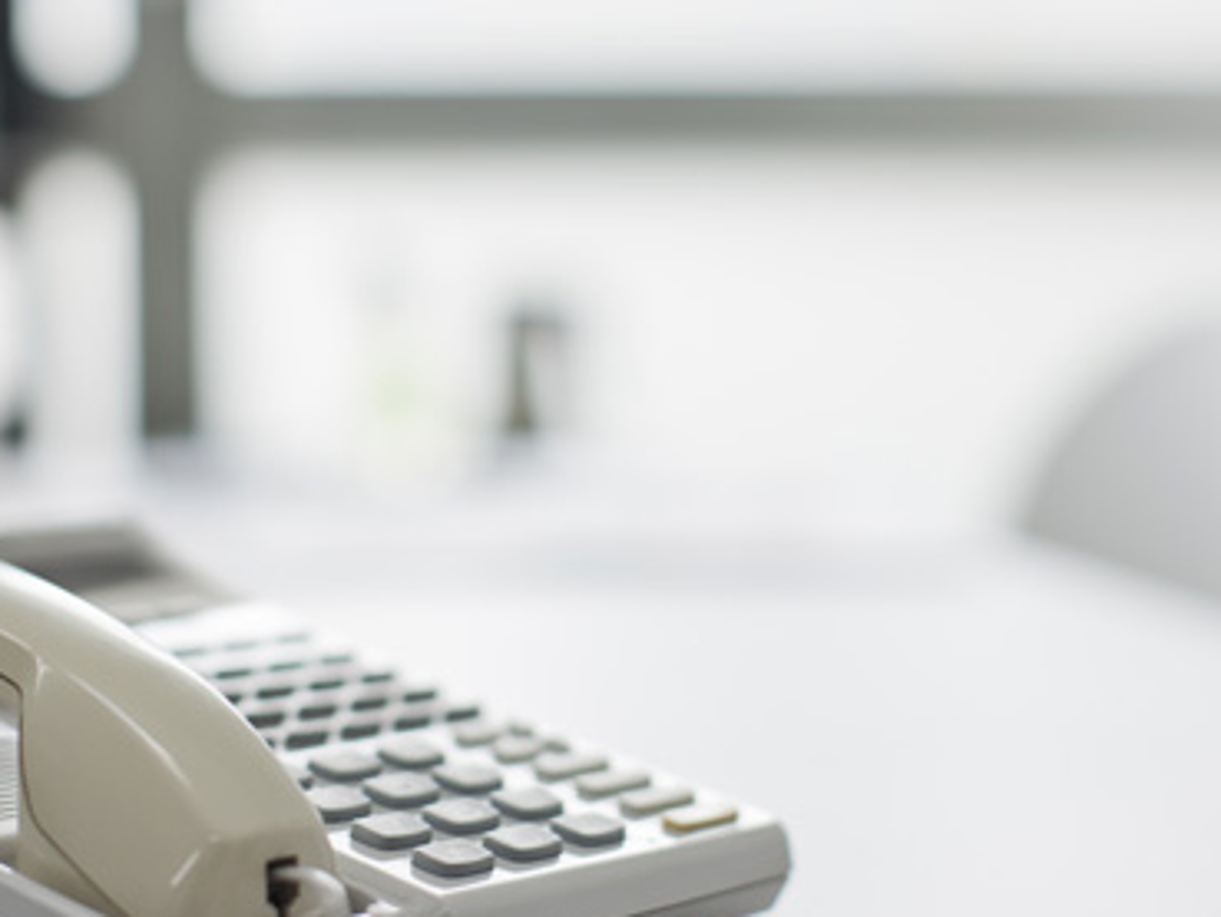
What's the straight distance from the telephone handset at <54, 696> over to the telephone keypad at <445, 772>? roughly 4.9 inches
need distance the spot at pixel <200, 888> to the spot at pixel <74, 763> roughly 1.8 inches
Quick sanity check: the telephone keypad at <445, 772> more than 19 inches out from the camera? Return a boolean. true
What's the z-distance of the telephone handset at <54, 696> from the camera? roughly 30.4 inches
Tell me how far it is between the spot at pixel <41, 680> and the spot at pixel <170, 888>. roughly 2.5 inches
what is distance of the spot at pixel <170, 888> to the camera roughly 29.4 inches
how far away is the spot at pixel <74, 763> from the camera in this shot roughly 30.1 inches
